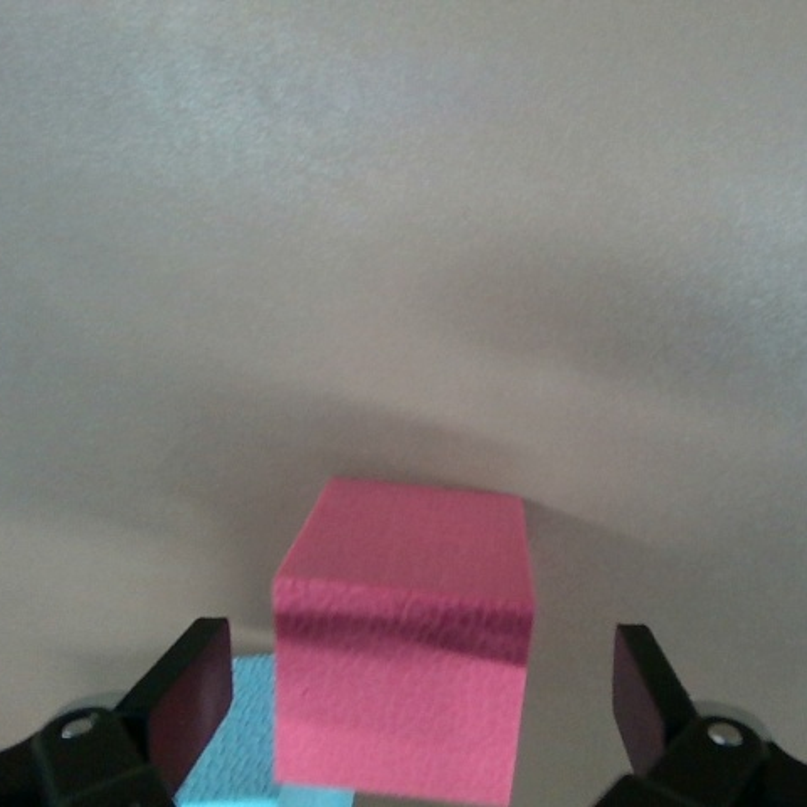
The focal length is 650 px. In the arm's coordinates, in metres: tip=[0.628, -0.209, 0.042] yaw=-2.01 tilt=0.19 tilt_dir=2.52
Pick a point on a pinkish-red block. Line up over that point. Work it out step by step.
Pinkish-red block: pixel (406, 648)
Where the gripper would land: (423, 657)
Offset right in the picture: about -0.002 m
Offset up in the picture: about 0.011 m
Picture right, in the arm's axes = (cos(yaw), sin(yaw)) = (cos(-2.01), sin(-2.01)) = (-0.425, -0.905)
Picture up, in the arm's axes = (-sin(yaw), cos(yaw)) = (0.905, -0.425)
Move = offset right * picture right + offset up * picture up = -0.002 * (-0.425, -0.905) + 0.011 * (0.905, -0.425) = (0.011, -0.003) m
Goal = tip + move = (0.628, -0.209) + (0.011, -0.003) = (0.639, -0.212) m
Length of the move = sqrt(0.011^2 + (-0.003)^2) = 0.011 m
Lined up already (within 0.02 m)? 0.011 < 0.02, so yes
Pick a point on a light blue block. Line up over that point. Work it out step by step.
Light blue block: pixel (232, 740)
Where the gripper would land: (423, 657)
Offset right in the picture: about -0.057 m
Offset up in the picture: about -0.036 m
Picture right, in the arm's axes = (cos(yaw), sin(yaw)) = (cos(-2.01), sin(-2.01)) = (-0.425, -0.905)
Picture up, in the arm's axes = (-sin(yaw), cos(yaw)) = (0.905, -0.425)
Move = offset right * picture right + offset up * picture up = -0.057 * (-0.425, -0.905) + (-0.036) * (0.905, -0.425) = (-0.008, 0.067) m
Goal = tip + move = (0.628, -0.209) + (-0.008, 0.067) = (0.620, -0.142) m
Length of the move = sqrt((-0.008)^2 + 0.067^2) = 0.067 m
Lined up already (within 0.02 m)? 0.067 >= 0.02, so no
